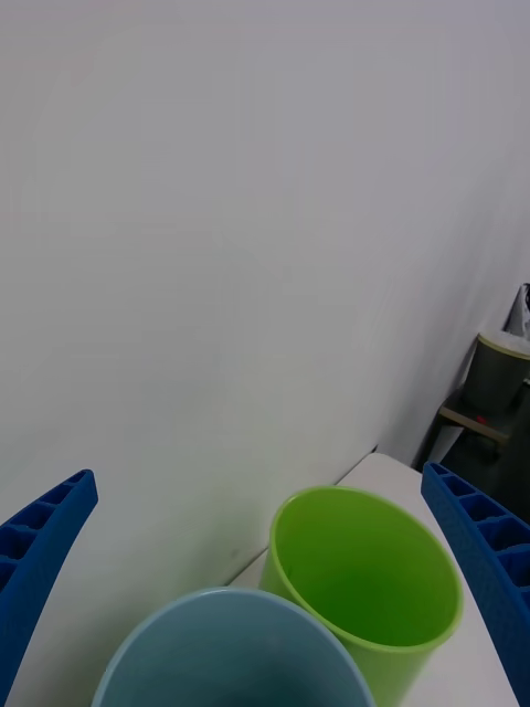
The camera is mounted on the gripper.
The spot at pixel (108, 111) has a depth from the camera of 0.206 metres.
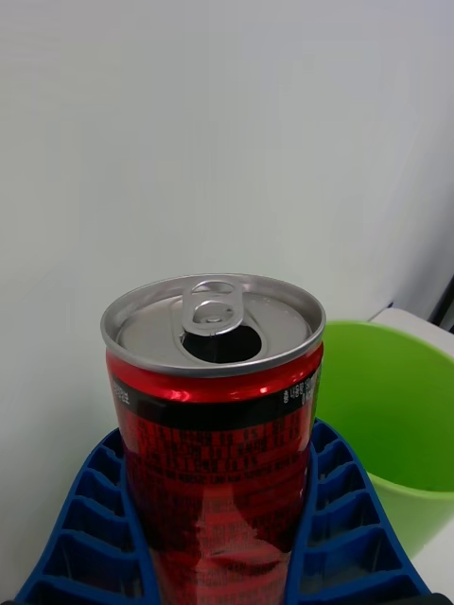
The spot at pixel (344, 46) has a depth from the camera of 0.287 metres.
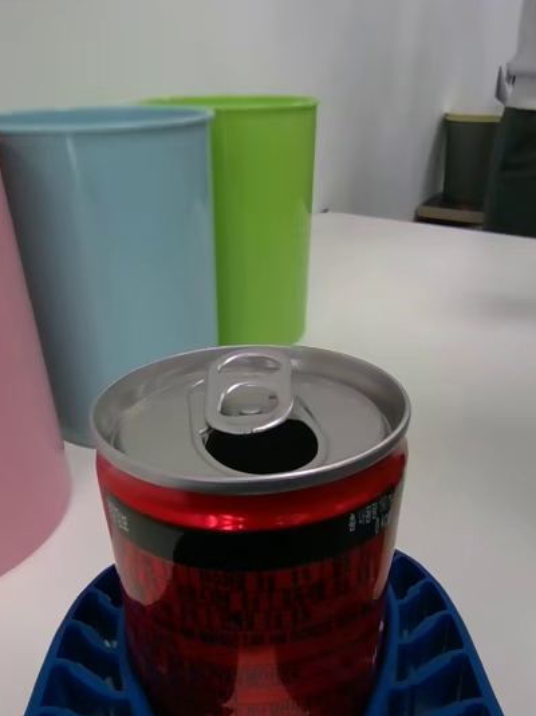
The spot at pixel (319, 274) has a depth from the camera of 0.721 metres.
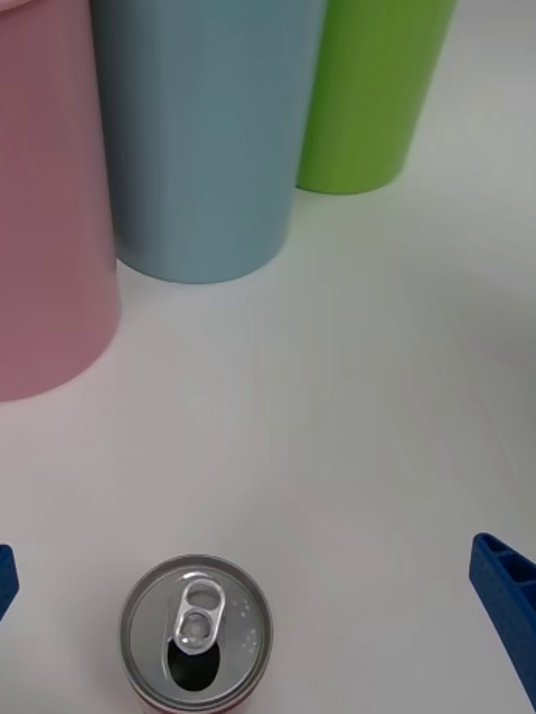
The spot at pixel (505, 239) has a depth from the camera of 0.515 metres.
